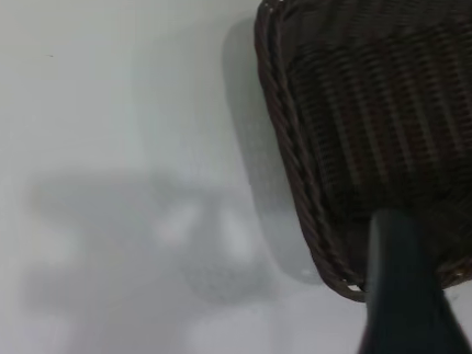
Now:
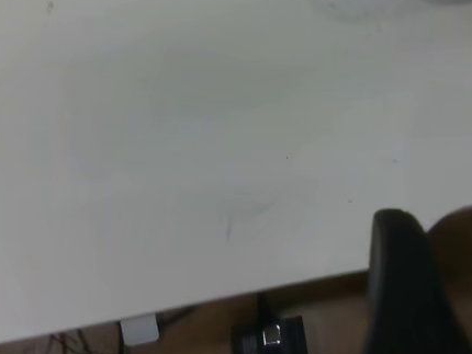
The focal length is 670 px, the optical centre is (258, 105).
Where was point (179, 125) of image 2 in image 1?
out of view
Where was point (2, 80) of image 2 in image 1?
out of view
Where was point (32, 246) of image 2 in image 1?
out of view
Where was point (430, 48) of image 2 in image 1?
[302, 333]
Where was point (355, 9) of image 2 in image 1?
[232, 293]
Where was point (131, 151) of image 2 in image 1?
out of view
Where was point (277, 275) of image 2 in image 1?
out of view
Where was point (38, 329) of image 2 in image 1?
out of view
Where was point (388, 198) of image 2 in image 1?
out of view
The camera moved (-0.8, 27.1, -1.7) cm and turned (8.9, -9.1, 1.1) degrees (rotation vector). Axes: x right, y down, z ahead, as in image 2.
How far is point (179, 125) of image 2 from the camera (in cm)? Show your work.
Same point in image 1: out of view, so can't triangulate
Depth ≈ 43.7 cm
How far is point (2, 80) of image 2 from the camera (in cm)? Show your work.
Same point in image 1: out of view, so can't triangulate
Depth ≈ 44.6 cm
